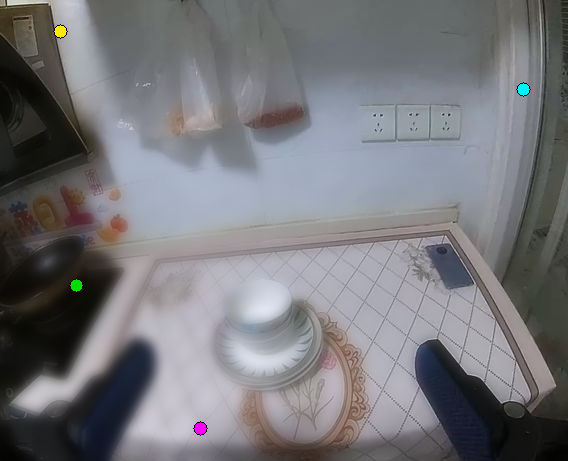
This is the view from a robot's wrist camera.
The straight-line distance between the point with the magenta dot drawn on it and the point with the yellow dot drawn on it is 0.947 meters.
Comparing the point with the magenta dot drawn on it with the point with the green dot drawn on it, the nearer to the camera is the point with the magenta dot drawn on it.
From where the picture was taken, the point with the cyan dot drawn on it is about 0.474 meters away.
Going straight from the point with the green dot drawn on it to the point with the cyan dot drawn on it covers 1.143 meters.
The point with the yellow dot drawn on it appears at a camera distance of 0.527 meters.
